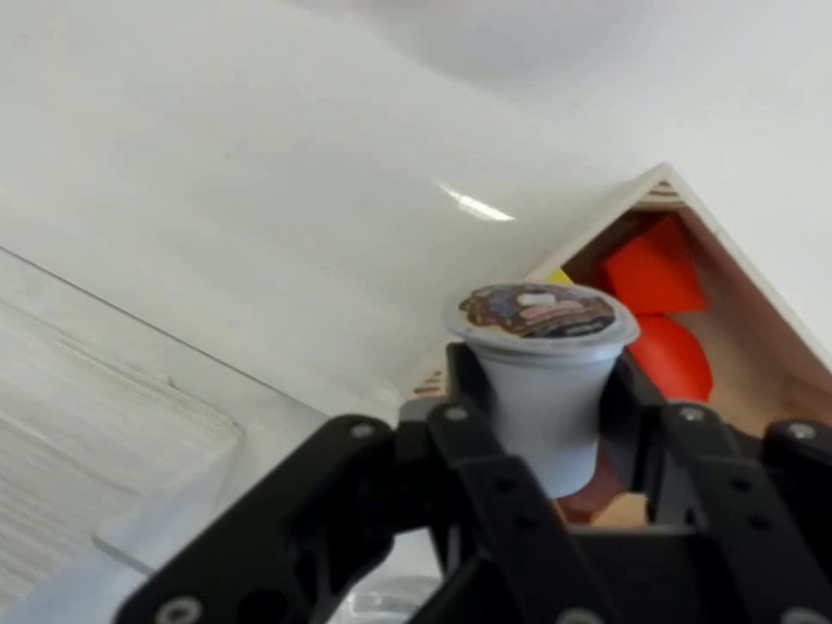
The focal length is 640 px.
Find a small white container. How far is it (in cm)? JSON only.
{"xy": [554, 415], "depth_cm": 14.9}
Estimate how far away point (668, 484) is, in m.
0.114
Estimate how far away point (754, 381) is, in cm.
28.6
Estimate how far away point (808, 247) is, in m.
0.279
